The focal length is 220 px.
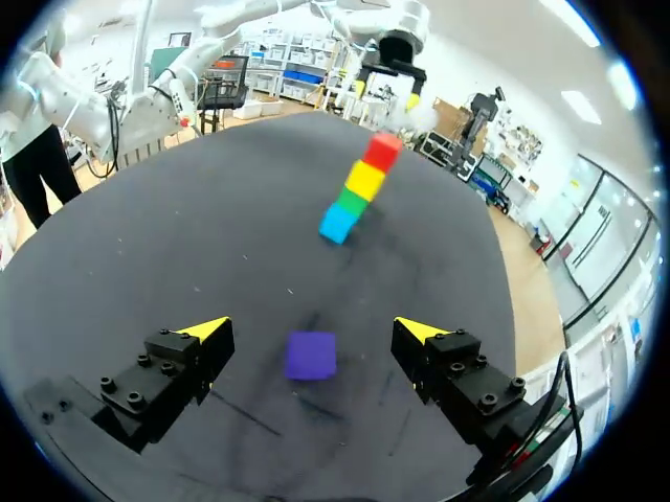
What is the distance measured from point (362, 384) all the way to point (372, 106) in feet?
8.240

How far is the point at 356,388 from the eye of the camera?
147 mm

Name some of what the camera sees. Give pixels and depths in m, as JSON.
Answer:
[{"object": "purple cube", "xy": [311, 355], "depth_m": 0.131}]

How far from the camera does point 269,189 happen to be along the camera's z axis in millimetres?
297

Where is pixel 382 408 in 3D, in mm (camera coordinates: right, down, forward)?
(51, 135, 137)

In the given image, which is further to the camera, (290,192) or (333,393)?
(290,192)

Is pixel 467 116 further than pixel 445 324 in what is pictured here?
Yes

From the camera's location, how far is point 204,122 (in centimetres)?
136.2

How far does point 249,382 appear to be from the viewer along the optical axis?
13.2 centimetres

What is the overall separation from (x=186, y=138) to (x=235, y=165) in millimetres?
2280

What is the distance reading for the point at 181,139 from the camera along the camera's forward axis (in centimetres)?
184.3

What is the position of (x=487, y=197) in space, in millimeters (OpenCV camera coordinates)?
(3147, -864, 3227)

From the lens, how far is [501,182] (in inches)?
121.01

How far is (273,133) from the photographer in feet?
1.486

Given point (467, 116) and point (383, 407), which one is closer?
point (383, 407)

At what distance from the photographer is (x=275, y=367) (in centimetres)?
14.6

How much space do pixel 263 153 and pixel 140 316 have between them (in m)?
0.331

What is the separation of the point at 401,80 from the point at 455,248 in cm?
426.2
